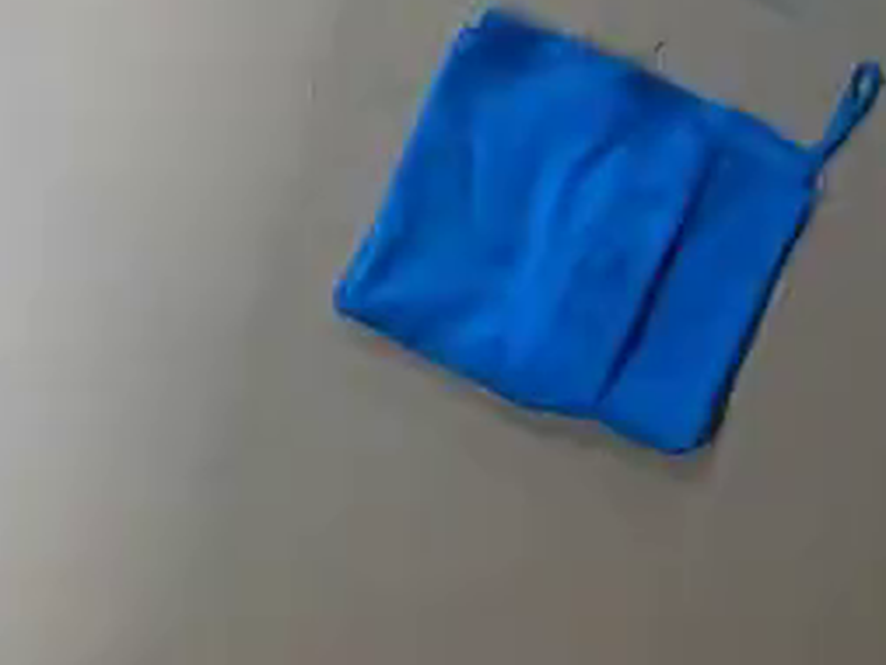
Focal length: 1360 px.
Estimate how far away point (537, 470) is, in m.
0.607
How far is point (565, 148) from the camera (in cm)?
57.9
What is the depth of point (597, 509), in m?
0.609
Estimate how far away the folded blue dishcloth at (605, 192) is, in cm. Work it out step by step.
Physical size ≈ 17.2 cm
Edge pixels: (423, 105), (780, 276)
Size in the image = √((780 - 423)² + (276 - 105)²) = 396 px
Distance from the camera = focal length × physical size / size in the image = 1360 × 17.2 / 396 = 59.1 cm
